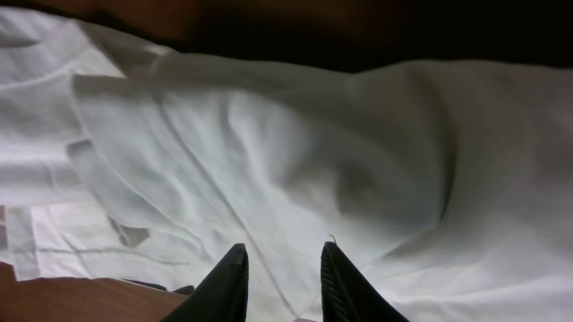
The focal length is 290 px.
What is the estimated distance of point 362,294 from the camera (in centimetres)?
6.2

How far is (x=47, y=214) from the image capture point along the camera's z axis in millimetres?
198

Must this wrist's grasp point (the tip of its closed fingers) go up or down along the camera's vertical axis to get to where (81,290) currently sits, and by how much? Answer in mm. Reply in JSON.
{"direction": "down", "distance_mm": 76}

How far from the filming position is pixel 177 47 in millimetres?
157

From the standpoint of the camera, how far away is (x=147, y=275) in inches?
8.15

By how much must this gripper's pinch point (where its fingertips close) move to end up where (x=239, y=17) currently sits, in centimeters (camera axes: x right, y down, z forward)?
(-2.2, -10.6, 5.0)

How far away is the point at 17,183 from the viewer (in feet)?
0.559

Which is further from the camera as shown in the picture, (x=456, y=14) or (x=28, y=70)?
(x=28, y=70)

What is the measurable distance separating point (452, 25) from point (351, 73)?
4.7 cm

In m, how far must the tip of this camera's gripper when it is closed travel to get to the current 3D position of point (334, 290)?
0.025

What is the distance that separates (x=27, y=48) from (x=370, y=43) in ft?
0.612

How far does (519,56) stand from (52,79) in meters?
0.234

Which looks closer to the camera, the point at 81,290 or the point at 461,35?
the point at 461,35

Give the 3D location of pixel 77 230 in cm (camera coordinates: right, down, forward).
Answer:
(-14.2, 4.9, 19.9)

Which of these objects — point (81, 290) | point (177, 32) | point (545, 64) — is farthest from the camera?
point (81, 290)

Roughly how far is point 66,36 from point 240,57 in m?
0.095

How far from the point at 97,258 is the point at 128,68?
14.0 centimetres

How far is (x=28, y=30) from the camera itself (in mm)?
169

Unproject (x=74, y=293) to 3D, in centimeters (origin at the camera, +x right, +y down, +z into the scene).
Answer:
(-17.9, 11.5, 24.6)

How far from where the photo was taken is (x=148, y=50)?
0.157 meters

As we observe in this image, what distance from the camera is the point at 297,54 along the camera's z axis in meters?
0.144

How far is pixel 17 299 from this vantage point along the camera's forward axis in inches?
10.53

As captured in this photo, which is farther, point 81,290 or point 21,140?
point 81,290

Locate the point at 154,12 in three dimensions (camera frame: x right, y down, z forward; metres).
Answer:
(-0.069, -0.079, 0.154)

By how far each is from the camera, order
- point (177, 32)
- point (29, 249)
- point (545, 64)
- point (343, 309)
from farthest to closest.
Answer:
1. point (29, 249)
2. point (177, 32)
3. point (545, 64)
4. point (343, 309)

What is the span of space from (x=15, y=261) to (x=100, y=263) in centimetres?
6.3

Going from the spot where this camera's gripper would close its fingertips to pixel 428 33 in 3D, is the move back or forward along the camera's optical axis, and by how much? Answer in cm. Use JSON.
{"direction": "forward", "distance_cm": 3.3}
